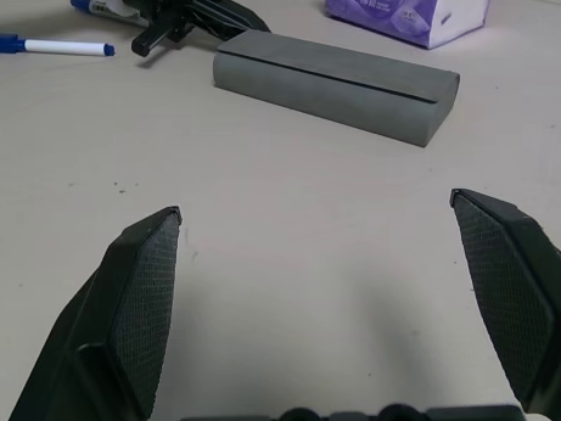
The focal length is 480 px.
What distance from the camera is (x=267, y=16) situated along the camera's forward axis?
454mm

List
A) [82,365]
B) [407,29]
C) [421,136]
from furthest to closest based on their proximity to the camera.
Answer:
[407,29]
[421,136]
[82,365]

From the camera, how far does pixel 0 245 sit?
20.6 cm

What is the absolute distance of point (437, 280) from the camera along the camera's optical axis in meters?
0.196

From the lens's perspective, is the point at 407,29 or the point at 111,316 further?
the point at 407,29

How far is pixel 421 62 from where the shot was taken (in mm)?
373

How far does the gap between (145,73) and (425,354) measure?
0.923ft

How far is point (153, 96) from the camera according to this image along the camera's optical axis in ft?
1.061

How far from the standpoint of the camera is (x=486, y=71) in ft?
1.185

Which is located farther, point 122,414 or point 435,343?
point 435,343

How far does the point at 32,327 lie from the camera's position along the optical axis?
0.561 ft

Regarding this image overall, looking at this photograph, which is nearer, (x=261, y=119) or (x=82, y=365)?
(x=82, y=365)

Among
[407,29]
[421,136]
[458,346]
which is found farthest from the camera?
[407,29]

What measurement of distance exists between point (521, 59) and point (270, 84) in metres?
0.217

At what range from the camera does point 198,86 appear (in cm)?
33.6

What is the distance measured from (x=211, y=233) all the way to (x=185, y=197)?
0.103 ft

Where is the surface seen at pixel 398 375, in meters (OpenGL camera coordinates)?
(0.040, -0.055, -0.163)

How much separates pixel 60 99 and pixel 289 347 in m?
0.246

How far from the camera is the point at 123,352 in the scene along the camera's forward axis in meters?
0.086

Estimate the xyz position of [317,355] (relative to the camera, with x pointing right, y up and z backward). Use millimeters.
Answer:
(13, -50, -167)

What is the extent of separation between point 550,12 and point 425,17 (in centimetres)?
19.0

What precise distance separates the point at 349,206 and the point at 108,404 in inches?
6.28

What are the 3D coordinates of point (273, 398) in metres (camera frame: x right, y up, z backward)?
(-0.002, -0.060, -0.155)
